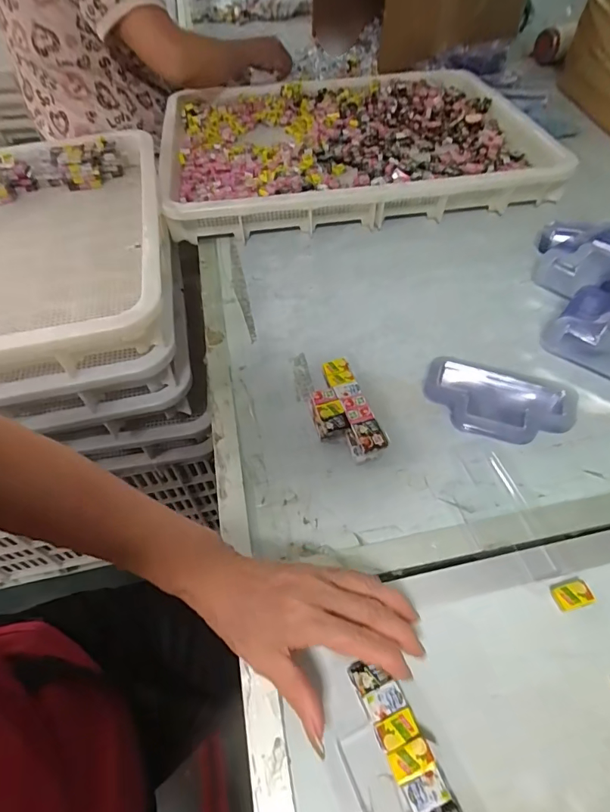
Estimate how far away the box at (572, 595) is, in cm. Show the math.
Edge pixels: (553, 600), (589, 588)
Actual span ≈ 2.8 cm
Span in the image = √((589 − 553)² + (600 − 588)²) = 38 px
Focal length ≈ 430 px
Depth = focal length × actual span ÷ span in the image = 430 × 2.8 ÷ 38 = 31.7 cm
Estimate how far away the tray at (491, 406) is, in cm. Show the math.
Edge pixels: (423, 386), (575, 422)
Actual span ≈ 15.5 cm
Span in the image = √((575 − 423)² + (422 − 386)²) = 156 px
Depth = focal length × actual span ÷ span in the image = 430 × 15.5 ÷ 156 = 42.7 cm
